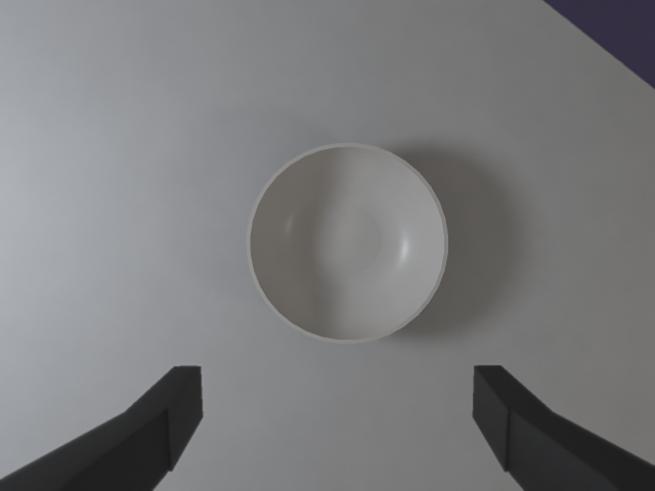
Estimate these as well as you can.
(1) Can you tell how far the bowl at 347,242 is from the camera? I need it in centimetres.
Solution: Approximately 41.4cm.
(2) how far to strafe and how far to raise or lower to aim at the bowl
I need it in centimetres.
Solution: 1.0cm to the right, then 0.5cm up.
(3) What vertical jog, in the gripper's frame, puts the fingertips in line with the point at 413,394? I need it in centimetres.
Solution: 12.7cm down.
